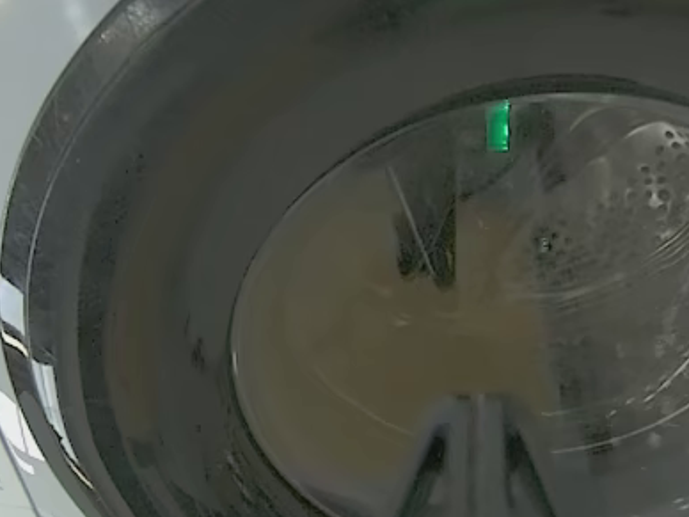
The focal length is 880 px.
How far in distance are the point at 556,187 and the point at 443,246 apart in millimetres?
59

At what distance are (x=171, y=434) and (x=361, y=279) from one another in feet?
0.369

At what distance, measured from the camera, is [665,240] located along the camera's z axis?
1.322ft

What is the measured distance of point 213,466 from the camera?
42.8 cm

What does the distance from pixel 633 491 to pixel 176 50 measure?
338 millimetres

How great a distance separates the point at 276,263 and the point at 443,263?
0.279 feet

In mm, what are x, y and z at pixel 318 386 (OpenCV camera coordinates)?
(-13, 64, 443)

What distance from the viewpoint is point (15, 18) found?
15.29 inches

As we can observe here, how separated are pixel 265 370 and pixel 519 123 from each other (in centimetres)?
16.3

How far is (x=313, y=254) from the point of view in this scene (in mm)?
390

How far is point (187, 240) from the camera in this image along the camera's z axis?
35.6 centimetres

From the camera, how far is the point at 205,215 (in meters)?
0.352

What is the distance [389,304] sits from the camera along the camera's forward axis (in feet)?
1.413

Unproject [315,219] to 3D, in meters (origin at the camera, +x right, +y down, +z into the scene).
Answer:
(-0.012, -0.015, 0.372)

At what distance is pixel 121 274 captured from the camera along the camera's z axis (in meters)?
0.363

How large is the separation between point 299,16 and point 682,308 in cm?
23.6

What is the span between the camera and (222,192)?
1.137ft

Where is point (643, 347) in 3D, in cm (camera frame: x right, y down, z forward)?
(15.3, 4.5, 43.8)
